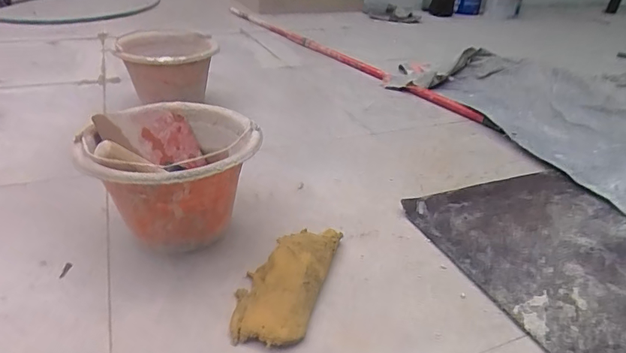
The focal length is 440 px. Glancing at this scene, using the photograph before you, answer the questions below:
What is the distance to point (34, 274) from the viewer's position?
59.0 cm

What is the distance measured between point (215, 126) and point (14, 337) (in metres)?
0.383

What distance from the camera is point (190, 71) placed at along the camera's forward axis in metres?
0.983

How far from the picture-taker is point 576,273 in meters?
0.635

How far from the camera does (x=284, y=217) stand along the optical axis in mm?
728

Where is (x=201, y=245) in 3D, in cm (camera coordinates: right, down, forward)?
(-16.7, 10.3, 65.6)

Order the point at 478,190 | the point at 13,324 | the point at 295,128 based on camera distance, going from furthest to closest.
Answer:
1. the point at 295,128
2. the point at 478,190
3. the point at 13,324

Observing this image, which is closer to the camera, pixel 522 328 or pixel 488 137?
pixel 522 328

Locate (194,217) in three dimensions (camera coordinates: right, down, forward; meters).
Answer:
(-0.161, 0.055, 0.593)

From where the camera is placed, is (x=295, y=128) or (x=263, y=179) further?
(x=295, y=128)

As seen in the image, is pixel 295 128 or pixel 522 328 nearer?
pixel 522 328

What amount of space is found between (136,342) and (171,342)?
0.039m

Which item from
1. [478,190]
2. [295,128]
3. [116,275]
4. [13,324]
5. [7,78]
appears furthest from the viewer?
[7,78]

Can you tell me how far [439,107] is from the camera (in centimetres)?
118.9

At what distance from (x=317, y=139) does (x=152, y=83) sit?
1.268ft

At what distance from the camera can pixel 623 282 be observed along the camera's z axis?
2.026 feet

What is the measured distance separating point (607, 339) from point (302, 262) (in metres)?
0.384

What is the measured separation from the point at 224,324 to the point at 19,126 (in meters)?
0.828

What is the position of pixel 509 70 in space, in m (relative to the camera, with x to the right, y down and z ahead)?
(0.680, -0.366, 1.516)

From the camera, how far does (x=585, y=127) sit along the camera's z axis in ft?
3.673

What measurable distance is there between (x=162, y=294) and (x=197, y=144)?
0.249 meters

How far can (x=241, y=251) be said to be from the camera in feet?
2.133

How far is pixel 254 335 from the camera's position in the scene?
50.4 centimetres
